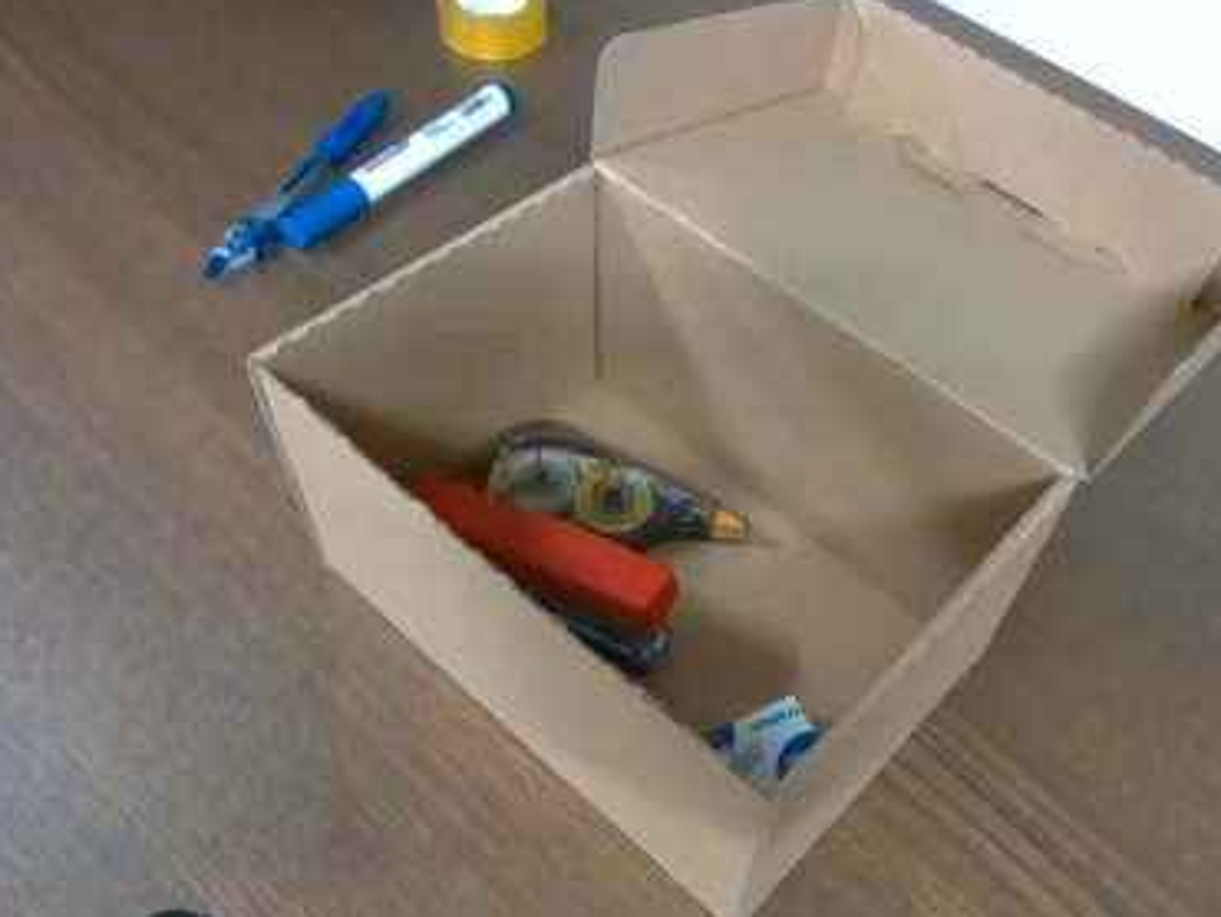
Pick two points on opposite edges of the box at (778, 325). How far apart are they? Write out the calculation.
True span ≈ 29.3 cm
Opposite edges: (459, 682), (1005, 72)
Apparent span = √((1005 - 459)² + (682 - 72)²) = 819 px
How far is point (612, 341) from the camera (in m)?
0.412
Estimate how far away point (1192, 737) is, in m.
0.371
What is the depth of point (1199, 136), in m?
0.584
